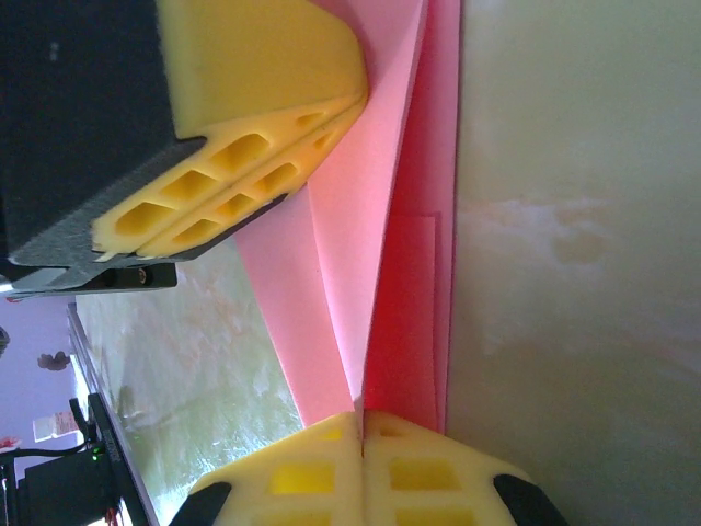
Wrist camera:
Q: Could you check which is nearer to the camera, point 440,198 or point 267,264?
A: point 440,198
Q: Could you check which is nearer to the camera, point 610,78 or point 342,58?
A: point 610,78
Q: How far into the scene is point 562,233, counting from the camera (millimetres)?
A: 63
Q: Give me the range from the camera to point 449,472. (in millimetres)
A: 68
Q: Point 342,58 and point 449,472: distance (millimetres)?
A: 76
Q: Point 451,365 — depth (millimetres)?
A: 81
